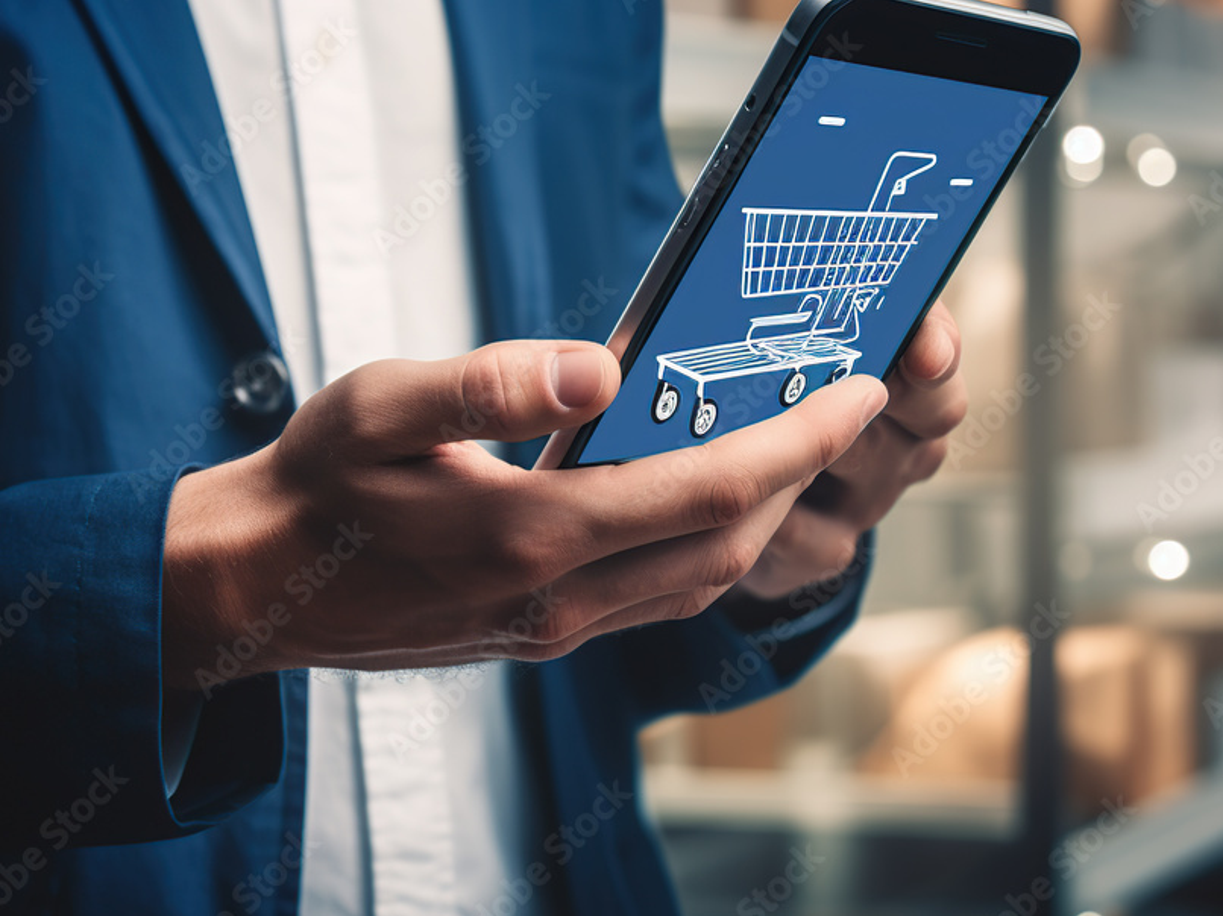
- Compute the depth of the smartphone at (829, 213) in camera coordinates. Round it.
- 0.45 metres.
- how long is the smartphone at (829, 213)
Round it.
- 0.14 metres.
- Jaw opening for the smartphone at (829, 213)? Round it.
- 0.06 metres.
